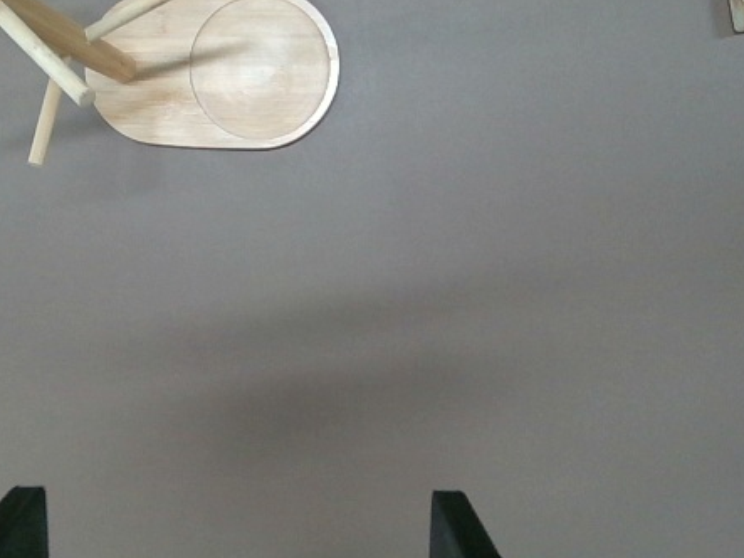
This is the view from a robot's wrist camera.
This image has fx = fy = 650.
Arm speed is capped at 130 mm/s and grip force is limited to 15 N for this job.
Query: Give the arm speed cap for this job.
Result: 130 mm/s
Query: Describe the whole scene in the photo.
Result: A light wooden stand with a rounded base and several pegs sits at the top left of a plain grey surface. Two dark gripper fingers show at the bottom edge, and a small part of another object is cut off at the top right corner. Soft shadows fall across the mostly empty middle.
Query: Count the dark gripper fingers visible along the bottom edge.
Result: There are two dark gripper fingers.
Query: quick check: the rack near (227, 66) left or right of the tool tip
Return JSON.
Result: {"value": "left"}
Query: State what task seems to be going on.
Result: The gripper is open and empty above the surface, possibly working with the wooden peg stand, but the exact task isn't clear.
